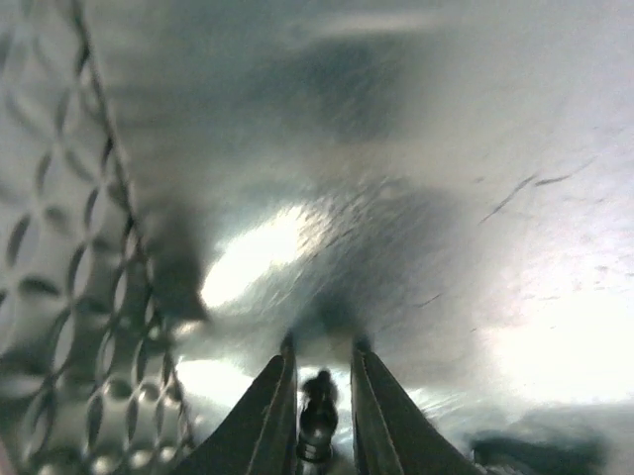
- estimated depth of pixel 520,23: 6.9 cm
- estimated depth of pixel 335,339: 9.5 cm
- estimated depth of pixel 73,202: 6.6 cm
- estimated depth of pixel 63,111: 6.5 cm
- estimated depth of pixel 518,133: 7.5 cm
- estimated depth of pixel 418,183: 8.0 cm
